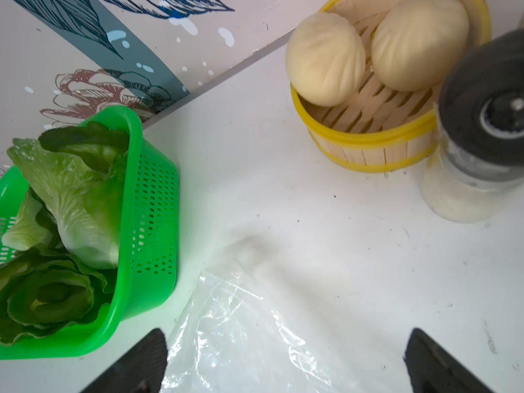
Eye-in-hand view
<question>Please find the distance between the basket at (x=147, y=273) and the gripper's fingertips. Measure in m.</question>
<answer>0.236 m</answer>
